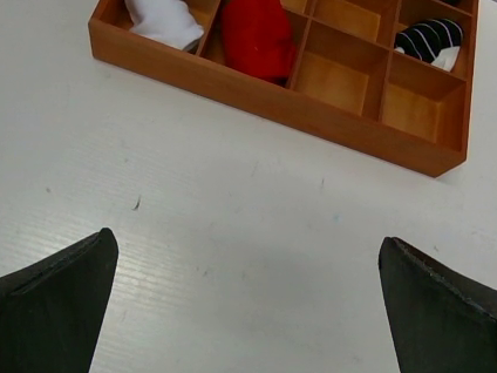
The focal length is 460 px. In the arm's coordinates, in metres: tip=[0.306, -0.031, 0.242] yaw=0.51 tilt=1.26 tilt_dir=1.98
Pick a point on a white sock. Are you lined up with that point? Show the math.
White sock: at (162, 18)
Where the gripper would land if lowered vertically: (176, 314)
Error right in the image ≈ -0.035 m
Error up in the image ≈ 0.228 m
Image right, in the arm's axes = (cos(yaw), sin(yaw)) = (cos(0.51), sin(0.51)) = (0.873, 0.488)
Image up, in the arm's axes = (-sin(yaw), cos(yaw)) = (-0.488, 0.873)
Move = error right × image right + error up × image up = -0.035 × (0.873, 0.488) + 0.228 × (-0.488, 0.873) = (-0.142, 0.182) m
Goal = tip + move = (0.306, -0.031) + (-0.142, 0.182) = (0.164, 0.151) m
Distance to move = √((-0.142)² + 0.182²) = 0.231 m
Lined up (within 0.02 m)? 0.231 ≥ 0.02, so no
